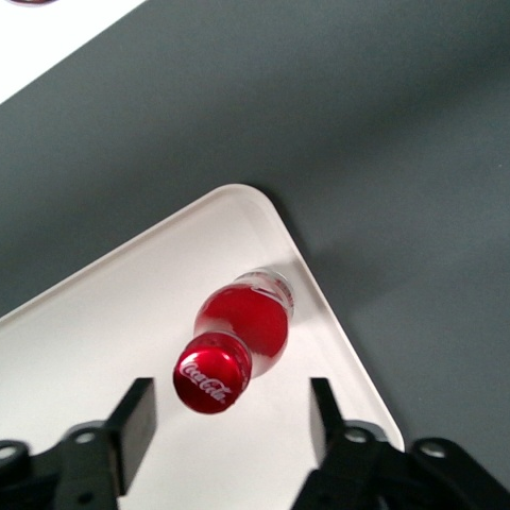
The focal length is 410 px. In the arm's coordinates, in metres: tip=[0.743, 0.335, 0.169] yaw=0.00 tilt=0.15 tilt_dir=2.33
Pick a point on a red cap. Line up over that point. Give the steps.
Red cap: pixel (213, 372)
Where the gripper would land: (228, 393)
Offset right in the picture ≈ -0.006 m
Offset up in the picture ≈ 0.008 m
Picture right, in the arm's axes = (cos(yaw), sin(yaw)) = (cos(0.00), sin(0.00)) = (1.000, 0.000)
Picture up, in the arm's axes = (-sin(yaw), cos(yaw)) = (0.000, 1.000)
Move = offset right · picture right + offset up · picture up = -0.006 · (1.000, 0.000) + 0.008 · (0.000, 1.000) = (-0.006, 0.008) m
Goal = tip + move = (0.743, 0.335) + (-0.006, 0.008) = (0.737, 0.343) m
Distance to move = √((-0.006)² + 0.008²) = 0.010 m
Already lined up (within 0.02 m)? 0.010 < 0.02, so yes
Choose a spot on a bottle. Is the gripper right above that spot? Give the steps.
Bottle: pixel (248, 324)
Where the gripper would land: (228, 393)
Offset right in the picture ≈ 0.002 m
Offset up in the picture ≈ 0.017 m
Picture right, in the arm's axes = (cos(yaw), sin(yaw)) = (cos(0.00), sin(0.00)) = (1.000, 0.000)
Picture up, in the arm's axes = (-sin(yaw), cos(yaw)) = (0.000, 1.000)
Move = offset right · picture right + offset up · picture up = 0.002 · (1.000, 0.000) + 0.017 · (0.000, 1.000) = (0.002, 0.017) m
Goal = tip + move = (0.743, 0.335) + (0.002, 0.017) = (0.745, 0.352) m
Distance to move = √(0.002² + 0.017²) = 0.017 m
Lined up (within 0.02 m)? 0.017 < 0.02, so yes
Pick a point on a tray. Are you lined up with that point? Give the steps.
Tray: pixel (67, 351)
Where the gripper would land: (228, 393)
Offset right in the picture ≈ -0.168 m
Offset up in the picture ≈ -0.028 m, ignoring height (the point only appears above the landing spot because of the viewpoint)
Picture right, in the arm's axes = (cos(yaw), sin(yaw)) = (cos(0.00), sin(0.00)) = (1.000, 0.000)
Picture up, in the arm's axes = (-sin(yaw), cos(yaw)) = (0.000, 1.000)
Move = offset right · picture right + offset up · picture up = -0.168 · (1.000, 0.000) + (-0.028) · (0.000, 1.000) = (-0.168, -0.028) m
Goal = tip + move = (0.743, 0.335) + (-0.168, -0.028) = (0.575, 0.307) m
Distance to move = √((-0.168)² + (-0.028)²) = 0.170 m
Lined up (within 0.02 m)? 0.170 ≥ 0.02, so no
